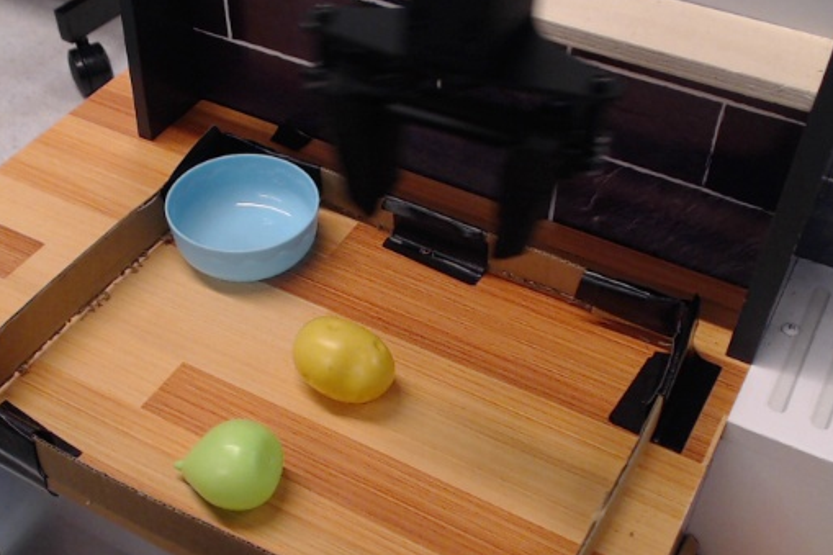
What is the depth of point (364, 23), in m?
0.32
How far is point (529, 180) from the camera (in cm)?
30.9
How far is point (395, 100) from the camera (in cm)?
32.3
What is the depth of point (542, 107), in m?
0.30
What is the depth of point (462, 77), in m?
0.30
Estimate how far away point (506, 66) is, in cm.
30.0
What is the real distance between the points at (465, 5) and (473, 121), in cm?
4.2
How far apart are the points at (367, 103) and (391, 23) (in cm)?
2.6
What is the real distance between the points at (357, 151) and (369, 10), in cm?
4.5
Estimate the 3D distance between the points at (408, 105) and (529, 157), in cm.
4.5
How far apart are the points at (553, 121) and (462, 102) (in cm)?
3.3
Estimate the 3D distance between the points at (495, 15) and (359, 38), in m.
0.05
